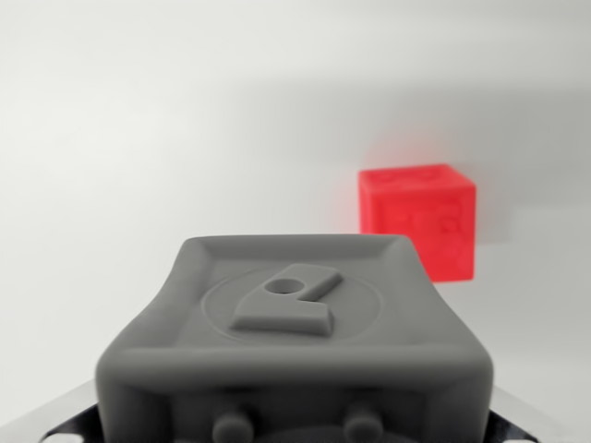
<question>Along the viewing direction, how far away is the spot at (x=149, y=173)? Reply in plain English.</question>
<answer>The distance between the lens and the spot at (x=149, y=173) is 0.288 meters.</answer>
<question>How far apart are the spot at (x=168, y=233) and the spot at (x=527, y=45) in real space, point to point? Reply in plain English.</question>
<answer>The straight-line distance between the spot at (x=168, y=233) and the spot at (x=527, y=45) is 0.240 meters.</answer>
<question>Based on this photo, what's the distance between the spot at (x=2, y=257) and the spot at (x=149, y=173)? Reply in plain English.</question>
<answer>From the spot at (x=2, y=257) to the spot at (x=149, y=173) it is 0.113 meters.</answer>
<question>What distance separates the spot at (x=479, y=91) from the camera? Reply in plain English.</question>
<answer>The distance from the camera to the spot at (x=479, y=91) is 0.273 meters.</answer>
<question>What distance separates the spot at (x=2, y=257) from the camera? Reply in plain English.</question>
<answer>From the lens, the spot at (x=2, y=257) is about 0.303 meters away.</answer>
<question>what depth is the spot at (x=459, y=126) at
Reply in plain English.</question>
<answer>From the viewpoint of this photo, the spot at (x=459, y=126) is 0.278 meters away.</answer>
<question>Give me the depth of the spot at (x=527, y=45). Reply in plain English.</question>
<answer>The depth of the spot at (x=527, y=45) is 0.265 meters.</answer>
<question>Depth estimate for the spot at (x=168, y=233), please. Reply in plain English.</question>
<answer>From the viewpoint of this photo, the spot at (x=168, y=233) is 0.298 meters away.</answer>
